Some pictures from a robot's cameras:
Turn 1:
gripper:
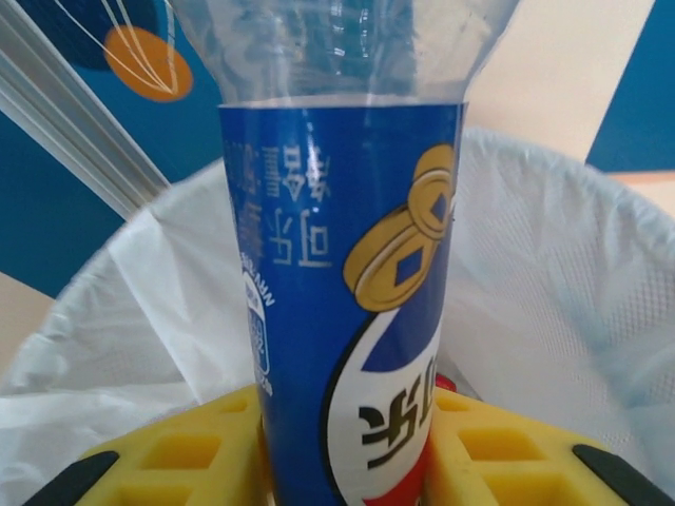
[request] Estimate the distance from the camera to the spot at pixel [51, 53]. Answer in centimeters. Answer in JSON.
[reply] {"value_cm": 28.7}
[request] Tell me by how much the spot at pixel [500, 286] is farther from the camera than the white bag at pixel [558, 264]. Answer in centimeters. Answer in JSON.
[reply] {"value_cm": 4.7}
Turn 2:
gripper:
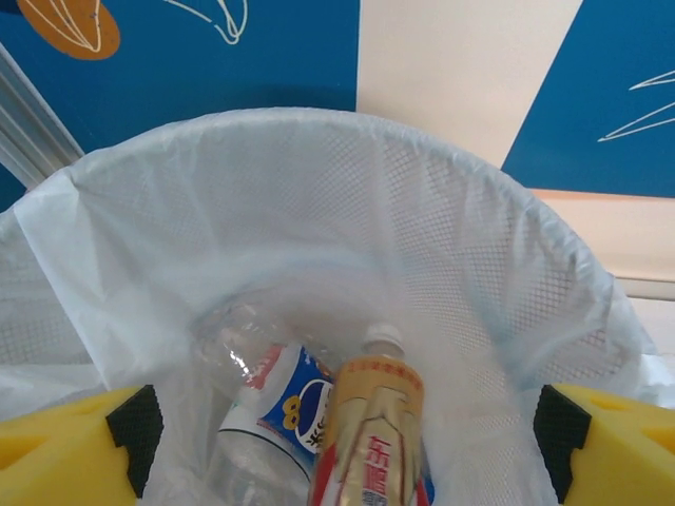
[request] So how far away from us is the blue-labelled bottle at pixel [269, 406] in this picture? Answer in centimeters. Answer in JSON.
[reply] {"value_cm": 27.4}
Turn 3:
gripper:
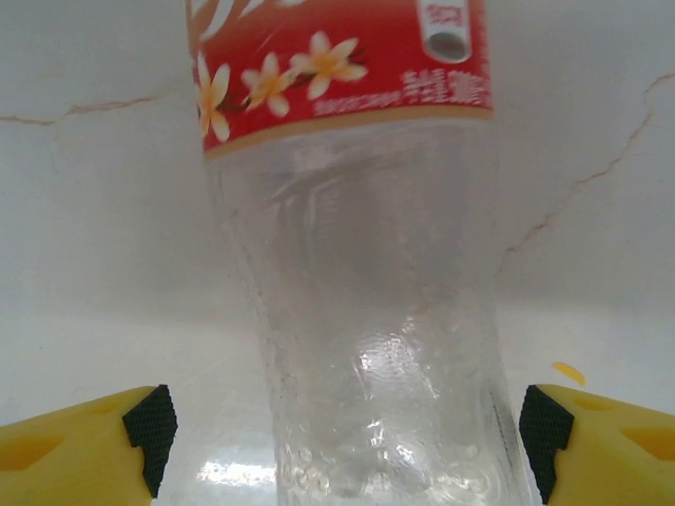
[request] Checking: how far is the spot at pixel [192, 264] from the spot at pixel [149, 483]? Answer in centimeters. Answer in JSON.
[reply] {"value_cm": 6.1}
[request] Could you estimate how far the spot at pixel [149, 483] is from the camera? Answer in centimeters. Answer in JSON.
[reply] {"value_cm": 8.5}
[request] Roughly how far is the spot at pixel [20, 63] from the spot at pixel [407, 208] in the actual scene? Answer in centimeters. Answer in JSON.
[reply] {"value_cm": 12.0}
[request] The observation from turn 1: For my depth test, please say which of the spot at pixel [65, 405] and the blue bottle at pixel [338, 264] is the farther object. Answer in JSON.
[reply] {"value": "spot at pixel [65, 405]"}
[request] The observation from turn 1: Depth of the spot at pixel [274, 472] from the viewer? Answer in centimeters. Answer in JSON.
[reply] {"value_cm": 6.6}
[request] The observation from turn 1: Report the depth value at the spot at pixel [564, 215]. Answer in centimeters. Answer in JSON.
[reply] {"value_cm": 16.6}
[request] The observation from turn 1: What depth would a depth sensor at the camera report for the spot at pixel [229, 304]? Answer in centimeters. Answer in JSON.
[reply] {"value_cm": 24.1}
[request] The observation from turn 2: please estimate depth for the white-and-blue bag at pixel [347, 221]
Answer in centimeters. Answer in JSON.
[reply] {"value_cm": 23.9}
